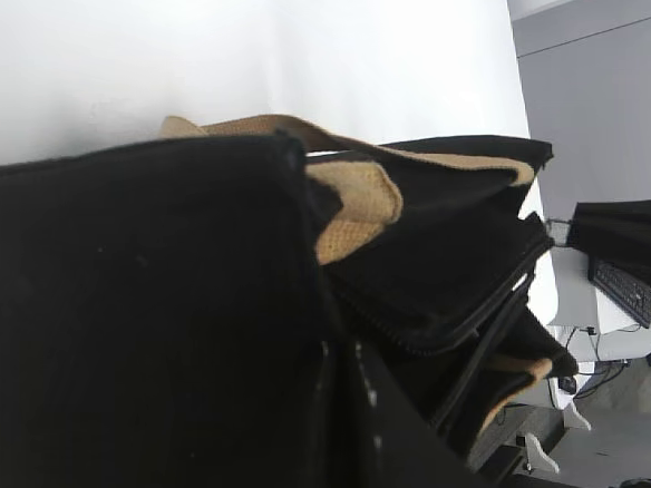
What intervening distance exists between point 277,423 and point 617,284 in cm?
99.1

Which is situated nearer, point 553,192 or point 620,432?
point 553,192

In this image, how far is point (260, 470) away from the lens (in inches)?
2.81

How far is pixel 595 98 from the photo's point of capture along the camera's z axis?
0.74m

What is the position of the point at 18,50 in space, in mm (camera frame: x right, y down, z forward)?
(-143, -90, 257)

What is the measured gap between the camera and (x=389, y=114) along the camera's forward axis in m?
0.43

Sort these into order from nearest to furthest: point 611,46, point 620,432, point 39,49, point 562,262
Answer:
point 39,49, point 611,46, point 562,262, point 620,432

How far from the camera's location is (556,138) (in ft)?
2.60

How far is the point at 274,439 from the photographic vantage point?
0.08m

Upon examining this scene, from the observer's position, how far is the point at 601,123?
0.75 metres

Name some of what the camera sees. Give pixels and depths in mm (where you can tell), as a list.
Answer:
- bag [141, 320]
- keyboard [624, 291]: 950 mm

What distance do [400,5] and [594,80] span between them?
415 millimetres

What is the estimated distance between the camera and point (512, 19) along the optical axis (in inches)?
22.20

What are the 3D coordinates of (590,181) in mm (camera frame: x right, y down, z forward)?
(385, -92, 795)

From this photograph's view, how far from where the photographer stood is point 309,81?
1.232 ft

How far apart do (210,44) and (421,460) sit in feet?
0.99

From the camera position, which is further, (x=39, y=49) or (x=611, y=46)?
(x=611, y=46)
